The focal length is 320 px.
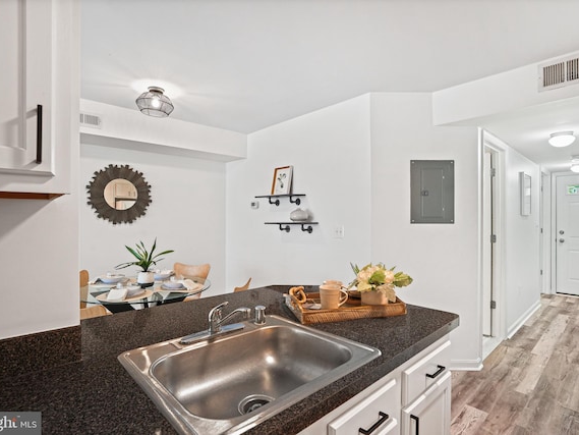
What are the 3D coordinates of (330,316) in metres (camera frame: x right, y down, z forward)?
(0.17, 0.42, 1.37)

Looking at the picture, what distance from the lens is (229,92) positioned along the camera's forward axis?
2.78 meters

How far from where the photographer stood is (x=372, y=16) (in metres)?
1.73

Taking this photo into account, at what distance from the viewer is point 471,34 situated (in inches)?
73.0

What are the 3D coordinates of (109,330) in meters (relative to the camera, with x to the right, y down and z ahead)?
(-0.69, 0.44, 1.26)

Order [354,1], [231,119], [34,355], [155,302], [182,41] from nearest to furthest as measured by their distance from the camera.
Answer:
1. [34,355]
2. [354,1]
3. [182,41]
4. [155,302]
5. [231,119]

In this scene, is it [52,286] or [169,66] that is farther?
[169,66]

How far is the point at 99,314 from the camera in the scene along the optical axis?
2.09m

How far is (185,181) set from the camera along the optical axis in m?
4.11

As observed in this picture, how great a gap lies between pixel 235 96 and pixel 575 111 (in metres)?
2.71

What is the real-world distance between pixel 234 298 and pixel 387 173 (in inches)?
67.0

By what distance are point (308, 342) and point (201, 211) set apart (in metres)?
3.26

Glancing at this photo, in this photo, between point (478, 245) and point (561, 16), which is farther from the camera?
point (478, 245)

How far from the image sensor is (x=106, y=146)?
3.49 m

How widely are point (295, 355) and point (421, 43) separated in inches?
76.2

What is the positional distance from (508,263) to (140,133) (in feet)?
13.5

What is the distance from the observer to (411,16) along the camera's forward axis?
5.65ft

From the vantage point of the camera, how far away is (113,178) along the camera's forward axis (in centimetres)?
356

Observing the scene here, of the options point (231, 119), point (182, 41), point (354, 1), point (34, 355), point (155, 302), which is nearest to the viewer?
point (34, 355)

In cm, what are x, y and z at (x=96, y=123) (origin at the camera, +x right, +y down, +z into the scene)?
(-181, -88, 306)

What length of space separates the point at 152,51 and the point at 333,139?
164 cm

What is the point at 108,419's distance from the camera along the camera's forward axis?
72cm

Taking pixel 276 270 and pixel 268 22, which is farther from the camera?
pixel 276 270
